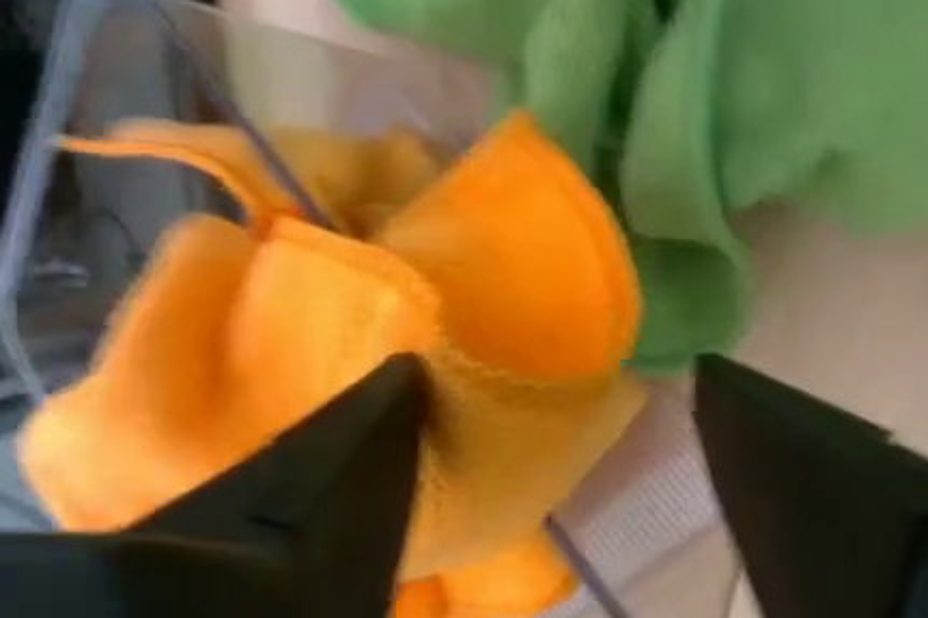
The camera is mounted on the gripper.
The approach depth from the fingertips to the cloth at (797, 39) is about 1.9 inches.
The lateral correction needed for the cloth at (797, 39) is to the right.
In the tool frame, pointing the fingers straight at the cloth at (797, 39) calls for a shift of 1.8 inches to the right and 2.0 inches up.
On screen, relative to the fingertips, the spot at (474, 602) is lower.
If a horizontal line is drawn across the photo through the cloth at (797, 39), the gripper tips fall below it.
